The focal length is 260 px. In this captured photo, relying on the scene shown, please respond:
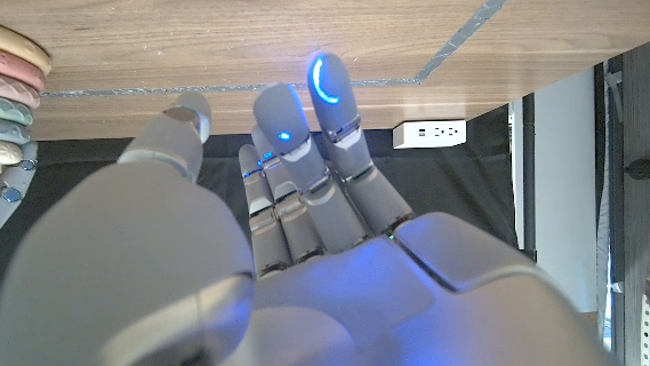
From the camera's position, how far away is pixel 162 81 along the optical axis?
1.056 ft

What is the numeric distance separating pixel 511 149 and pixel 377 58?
1.507ft

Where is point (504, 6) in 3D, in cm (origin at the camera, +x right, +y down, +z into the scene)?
(15.2, -13.8, 23.8)

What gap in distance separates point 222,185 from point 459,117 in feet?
1.804

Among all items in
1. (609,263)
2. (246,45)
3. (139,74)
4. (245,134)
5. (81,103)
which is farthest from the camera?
(609,263)

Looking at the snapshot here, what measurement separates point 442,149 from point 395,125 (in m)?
0.140

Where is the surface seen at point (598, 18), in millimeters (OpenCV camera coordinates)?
(253, -140, 267)

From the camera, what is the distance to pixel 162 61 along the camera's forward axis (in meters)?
0.277

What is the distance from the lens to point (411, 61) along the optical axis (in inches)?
12.61

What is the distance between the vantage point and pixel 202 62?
28.6cm

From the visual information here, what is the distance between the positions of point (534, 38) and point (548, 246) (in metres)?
1.590

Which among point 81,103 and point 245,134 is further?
point 245,134

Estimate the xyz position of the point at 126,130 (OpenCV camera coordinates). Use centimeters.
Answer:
(-42.8, -10.2, 52.3)

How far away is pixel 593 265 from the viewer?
146.7 centimetres

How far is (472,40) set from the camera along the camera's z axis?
285 millimetres

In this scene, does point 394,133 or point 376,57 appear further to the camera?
point 394,133

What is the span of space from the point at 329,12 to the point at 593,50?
32.0 cm

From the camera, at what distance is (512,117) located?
1.979ft

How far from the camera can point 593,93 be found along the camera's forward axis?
4.933ft

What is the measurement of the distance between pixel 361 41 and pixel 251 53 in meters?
0.116

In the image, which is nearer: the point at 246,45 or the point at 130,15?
the point at 130,15

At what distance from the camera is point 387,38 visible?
27.1 cm

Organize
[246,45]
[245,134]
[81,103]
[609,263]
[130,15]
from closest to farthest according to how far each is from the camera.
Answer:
1. [130,15]
2. [246,45]
3. [81,103]
4. [245,134]
5. [609,263]
